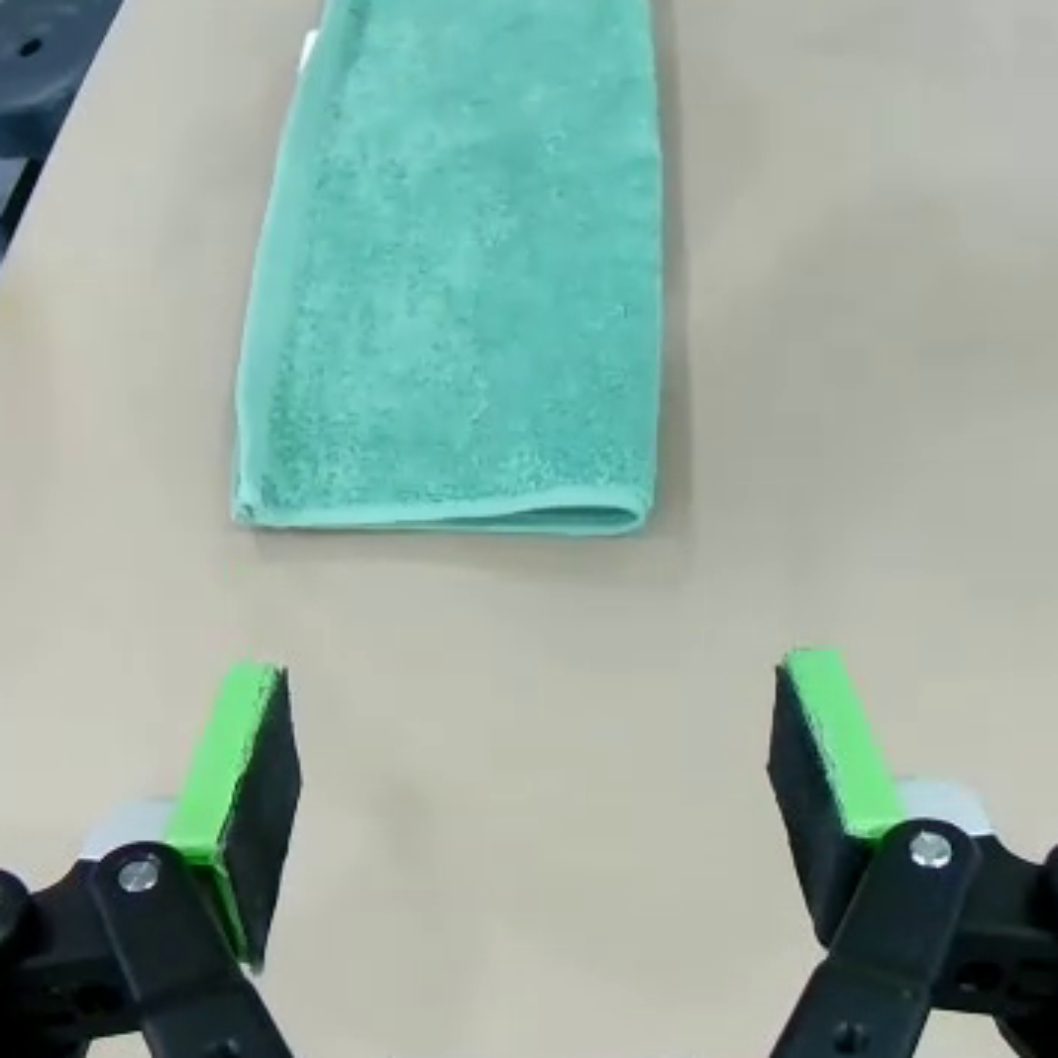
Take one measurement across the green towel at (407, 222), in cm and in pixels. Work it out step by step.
Real span ≈ 17.3 cm
Edge pixels: (265, 219), (660, 229)
Apparent span = √((660 - 265)² + (229 - 219)²) = 395 px
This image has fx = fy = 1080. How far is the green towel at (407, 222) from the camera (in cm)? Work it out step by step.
Distance from the camera = focal length × real span / apparent span = 1080 × 17.3 / 395 = 47.3 cm
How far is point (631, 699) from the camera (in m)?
0.36
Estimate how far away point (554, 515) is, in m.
0.40
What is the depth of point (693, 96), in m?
0.50
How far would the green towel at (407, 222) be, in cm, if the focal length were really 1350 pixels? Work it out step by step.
Distance from the camera = focal length × real span / apparent span = 1350 × 17.3 / 395 = 59.1 cm
